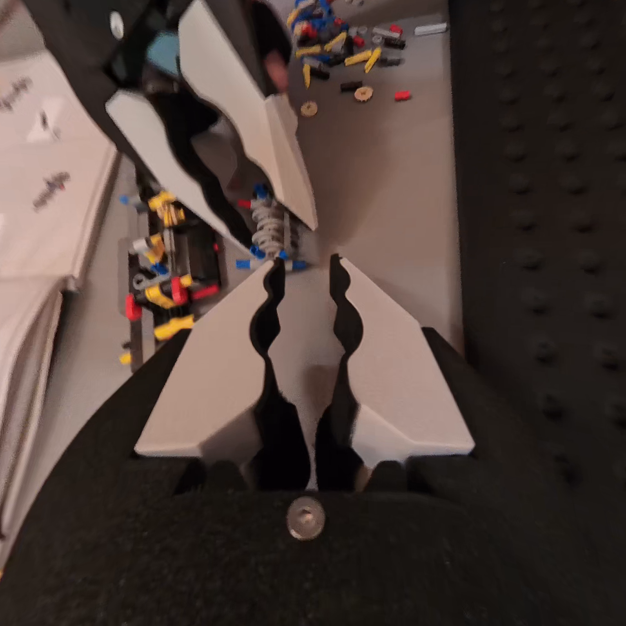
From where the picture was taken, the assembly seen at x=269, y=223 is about 7.0 in away.
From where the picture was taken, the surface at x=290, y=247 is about 6.8 in away.
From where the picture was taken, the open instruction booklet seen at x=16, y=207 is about 9.3 in away.
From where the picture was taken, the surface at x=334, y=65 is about 9.5 in away.
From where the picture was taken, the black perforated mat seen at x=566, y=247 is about 5.8 in away.
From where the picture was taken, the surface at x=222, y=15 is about 4.5 in away.
